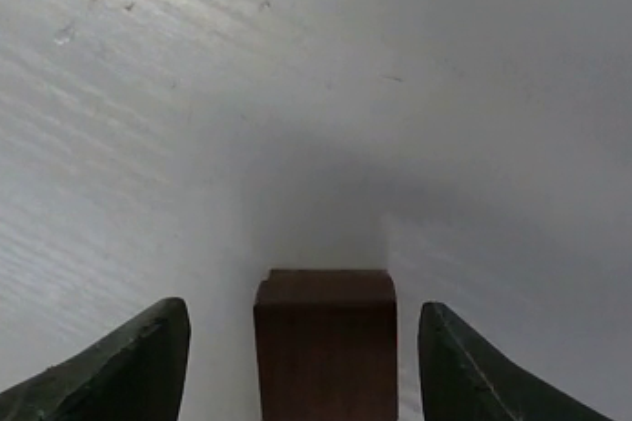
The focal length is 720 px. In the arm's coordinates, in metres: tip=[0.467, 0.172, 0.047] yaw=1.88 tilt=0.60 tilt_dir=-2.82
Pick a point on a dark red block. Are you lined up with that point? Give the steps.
Dark red block: at (325, 323)
Where the gripper would land if lowered vertically: (299, 318)
Error right in the picture ≈ 0.005 m
Error up in the picture ≈ -0.001 m
Picture right, in the arm's axes = (cos(yaw), sin(yaw)) = (cos(1.88), sin(1.88)) = (-0.304, 0.953)
Picture up, in the arm's axes = (-sin(yaw), cos(yaw)) = (-0.953, -0.304)
Move = error right × picture right + error up × picture up = 0.005 × (-0.304, 0.953) + (-0.001) × (-0.953, -0.304) = (-0.001, 0.005) m
Goal = tip + move = (0.467, 0.172) + (-0.001, 0.005) = (0.466, 0.177) m
Length of the move = √((-0.001)² + 0.005²) = 0.005 m
Lined up (within 0.02 m)? 0.005 < 0.02, so yes
